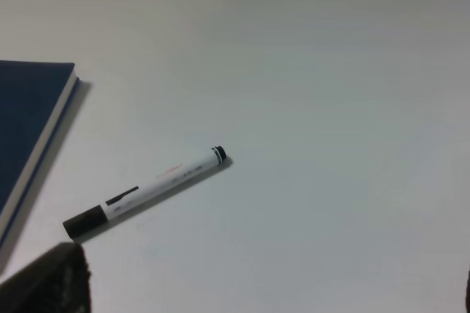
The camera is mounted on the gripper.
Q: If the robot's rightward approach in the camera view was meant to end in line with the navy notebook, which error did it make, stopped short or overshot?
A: overshot
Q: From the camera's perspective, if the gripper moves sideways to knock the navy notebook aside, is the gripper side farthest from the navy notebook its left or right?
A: right
